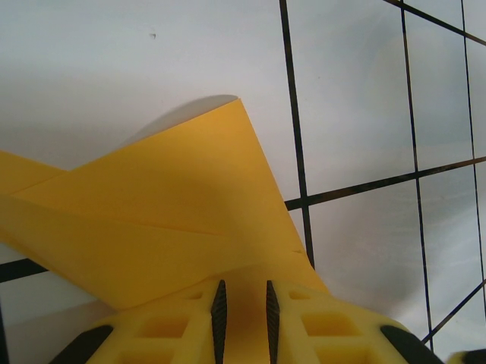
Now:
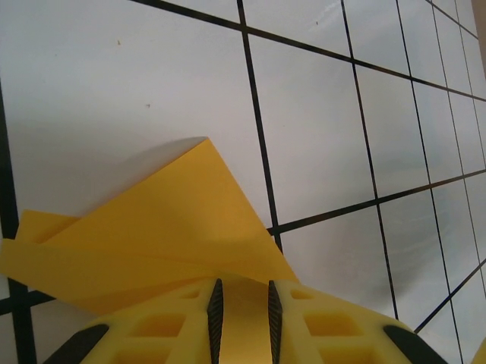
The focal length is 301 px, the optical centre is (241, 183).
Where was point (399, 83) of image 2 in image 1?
[451, 38]
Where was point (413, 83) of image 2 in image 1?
[466, 40]
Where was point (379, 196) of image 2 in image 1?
[419, 169]
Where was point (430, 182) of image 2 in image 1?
[474, 157]
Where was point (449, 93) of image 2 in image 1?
out of view
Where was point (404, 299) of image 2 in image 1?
[436, 283]
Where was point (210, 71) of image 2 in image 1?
[236, 6]
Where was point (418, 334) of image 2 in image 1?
[447, 322]
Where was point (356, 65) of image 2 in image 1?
[405, 11]
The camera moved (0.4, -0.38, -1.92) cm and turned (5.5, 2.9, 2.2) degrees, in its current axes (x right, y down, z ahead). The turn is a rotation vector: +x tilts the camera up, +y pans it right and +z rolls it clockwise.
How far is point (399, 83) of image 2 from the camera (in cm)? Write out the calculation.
Match in image 1: (451, 38)
Lens distortion: small
With the camera's turn undone = (451, 38) rotated by (-5.5, -2.9, -2.2) degrees = (417, 69)
Parallax in x = 417 - 399 = 18 px
Pixels from centre = 417 - 241 = 176 px
Depth = (focal length * move right - pixels from centre * move ahead) / parallax = (301 * 0.4 - 176 * (-1.92)) / 18 = (120.4 - (-337.92)) / 18 = 458.32 / 18 = 25.5 cm
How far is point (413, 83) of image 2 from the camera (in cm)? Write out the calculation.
Match in image 1: (466, 40)
Lens distortion: small
With the camera's turn undone = (466, 40) rotated by (-5.5, -2.9, -2.2) degrees = (430, 71)
Parallax in x = 430 - 413 = 17 px
Pixels from centre = 430 - 241 = 189 px
Depth = (focal length * move right - pixels from centre * move ahead) / parallax = (301 * 0.4 - 189 * (-1.92)) / 17 = (120.4 - (-362.88)) / 17 = 483.28 / 17 = 28.4 cm
